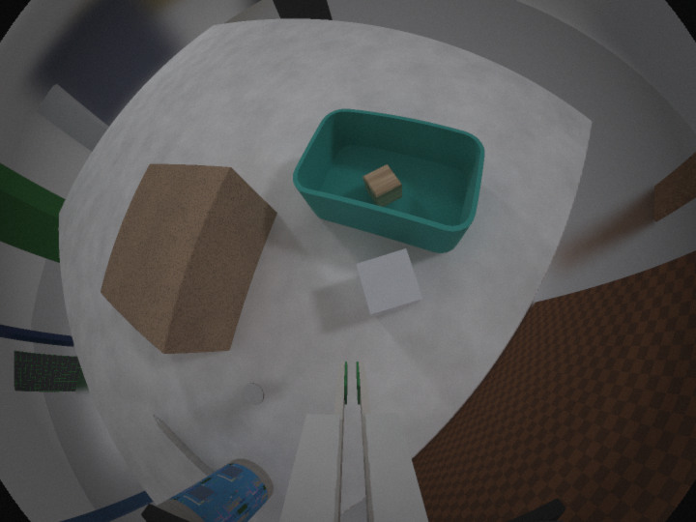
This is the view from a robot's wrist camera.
Along the viewing direction, how far away is the bin located at [414, 159]? Report lengths in mm. -> roughly 255 millimeters
Camera-to-marker located at [183, 448] range? Report lengths in mm. -> roughly 212 millimeters
Can you tell how far the spot at pixel [187, 225] is from the camera? Report lengths in mm. -> roughly 177 millimeters
distance camera the box located at [188, 256]
Report lengths in mm. -> roughly 169 millimeters
Depth to the bottle located at [223, 495], please. Report lengths in mm. -> roughly 137 millimeters
Of the spot at pixel [247, 197] and the spot at pixel [558, 375], which has the smaller depth? -> the spot at pixel [247, 197]
